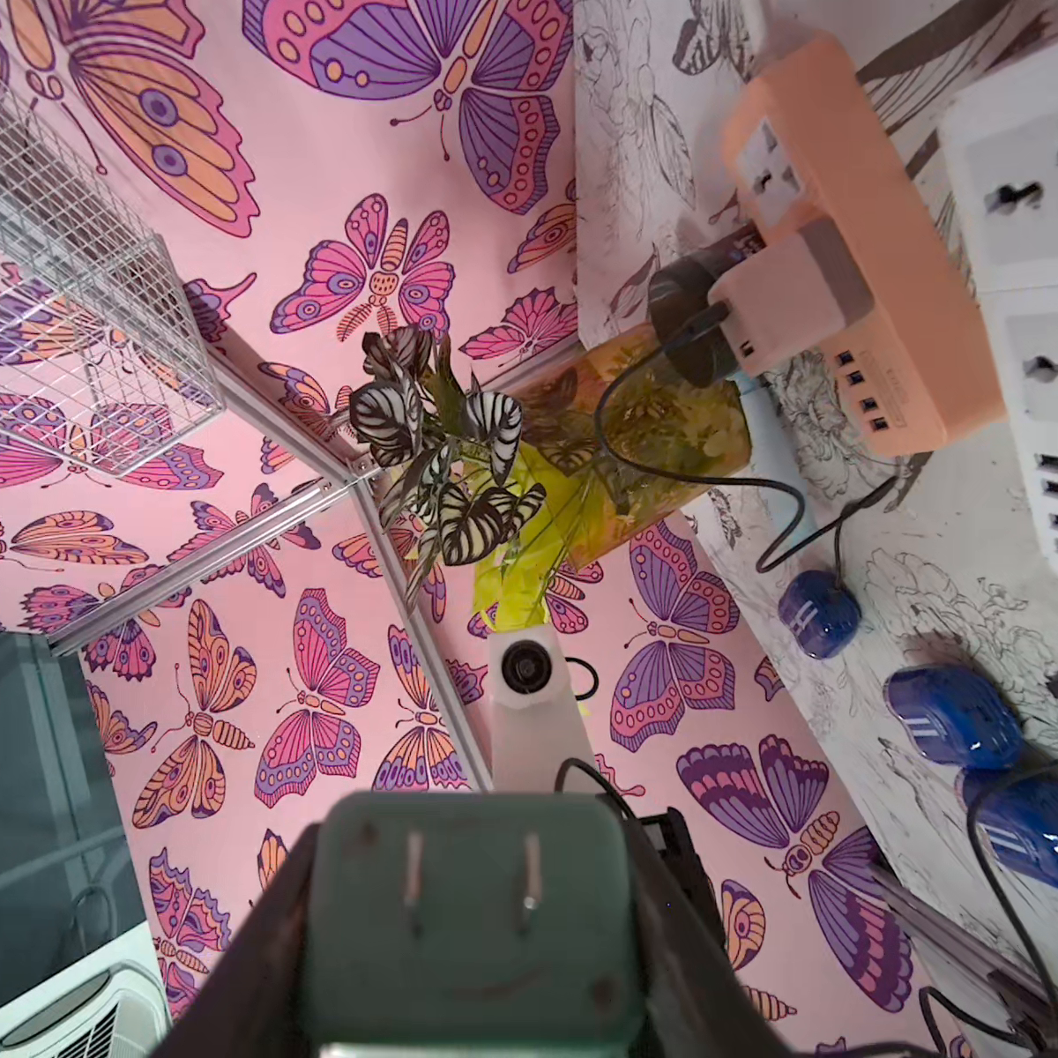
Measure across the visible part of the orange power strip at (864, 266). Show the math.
Actual size ≈ 15.4 cm
Opposite edges: (764, 69), (953, 441)
Apparent size = √((953 - 764)² + (441 - 69)²) = 417 px
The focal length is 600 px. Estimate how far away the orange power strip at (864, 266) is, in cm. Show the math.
Distance from the camera = focal length × actual size / apparent size = 600 × 15.4 / 417 = 22.2 cm
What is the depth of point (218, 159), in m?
0.44
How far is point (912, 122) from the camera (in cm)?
21.7
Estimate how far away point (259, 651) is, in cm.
93.4
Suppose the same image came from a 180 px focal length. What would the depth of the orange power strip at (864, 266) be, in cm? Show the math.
Distance from the camera = focal length × actual size / apparent size = 180 × 15.4 / 417 = 6.6 cm
